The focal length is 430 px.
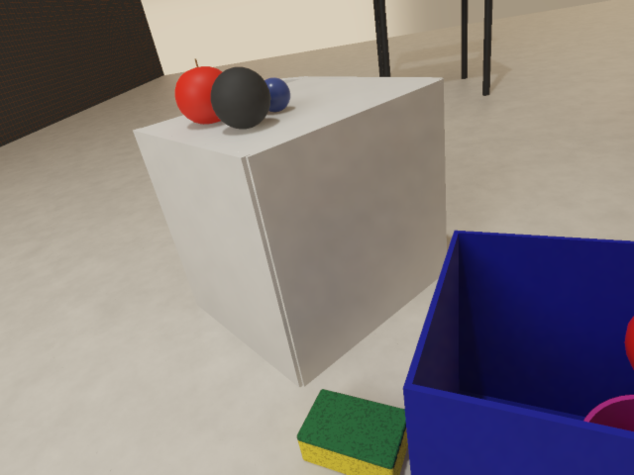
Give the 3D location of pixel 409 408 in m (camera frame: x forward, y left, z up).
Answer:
(0.271, -0.058, -0.108)

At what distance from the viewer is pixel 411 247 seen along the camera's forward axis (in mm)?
641

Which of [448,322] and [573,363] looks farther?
[573,363]

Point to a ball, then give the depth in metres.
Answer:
[277, 94], 0.540 metres

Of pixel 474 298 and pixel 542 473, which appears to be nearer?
pixel 542 473

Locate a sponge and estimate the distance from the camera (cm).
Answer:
(354, 435), 44.3 cm

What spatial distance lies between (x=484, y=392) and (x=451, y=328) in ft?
0.47

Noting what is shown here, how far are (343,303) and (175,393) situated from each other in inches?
10.27

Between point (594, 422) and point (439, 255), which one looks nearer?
point (594, 422)

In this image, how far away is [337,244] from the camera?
1.740ft

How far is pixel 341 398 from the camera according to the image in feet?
1.60

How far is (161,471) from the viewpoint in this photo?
48.8cm

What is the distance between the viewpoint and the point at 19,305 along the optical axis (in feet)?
2.83

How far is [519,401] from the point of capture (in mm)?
487

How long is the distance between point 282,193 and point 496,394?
13.18 inches

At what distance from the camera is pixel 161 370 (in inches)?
24.90

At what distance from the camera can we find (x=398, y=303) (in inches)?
25.94

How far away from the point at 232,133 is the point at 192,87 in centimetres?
7.9

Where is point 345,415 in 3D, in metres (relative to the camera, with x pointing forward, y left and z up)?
(0.467, -0.031, -0.193)
